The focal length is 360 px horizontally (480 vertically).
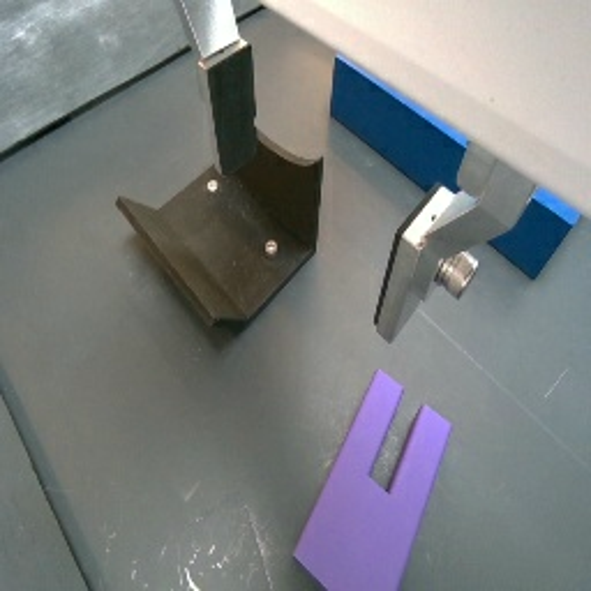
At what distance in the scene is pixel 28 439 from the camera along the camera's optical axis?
0.235 meters

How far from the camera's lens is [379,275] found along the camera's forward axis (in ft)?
0.962

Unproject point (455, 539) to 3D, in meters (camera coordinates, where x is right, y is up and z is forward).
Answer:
(0.099, -0.108, 0.211)

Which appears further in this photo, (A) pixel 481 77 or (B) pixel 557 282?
(B) pixel 557 282

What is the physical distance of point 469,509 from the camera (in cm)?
21.8

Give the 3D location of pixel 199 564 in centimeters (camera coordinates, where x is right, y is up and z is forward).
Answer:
(-5.1, -11.6, 20.5)

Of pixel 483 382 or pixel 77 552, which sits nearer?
pixel 77 552

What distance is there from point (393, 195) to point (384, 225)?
31 mm

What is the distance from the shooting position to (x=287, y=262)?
290 mm

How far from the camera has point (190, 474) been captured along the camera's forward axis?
0.742 feet

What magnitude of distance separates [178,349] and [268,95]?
0.802ft

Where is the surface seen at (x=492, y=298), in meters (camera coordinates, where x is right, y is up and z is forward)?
(0.162, -0.002, 0.284)

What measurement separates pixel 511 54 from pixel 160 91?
16.28 inches

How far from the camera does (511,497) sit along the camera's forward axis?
0.221m

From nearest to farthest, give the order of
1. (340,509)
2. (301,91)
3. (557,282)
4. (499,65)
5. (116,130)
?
1. (499,65)
2. (340,509)
3. (557,282)
4. (116,130)
5. (301,91)

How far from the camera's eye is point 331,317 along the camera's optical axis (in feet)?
0.905

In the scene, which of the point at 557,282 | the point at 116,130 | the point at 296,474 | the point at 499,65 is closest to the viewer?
the point at 499,65

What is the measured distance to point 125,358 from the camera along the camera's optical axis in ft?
0.853

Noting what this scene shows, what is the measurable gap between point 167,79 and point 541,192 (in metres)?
0.380

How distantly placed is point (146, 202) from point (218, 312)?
139 mm

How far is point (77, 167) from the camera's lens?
347 mm
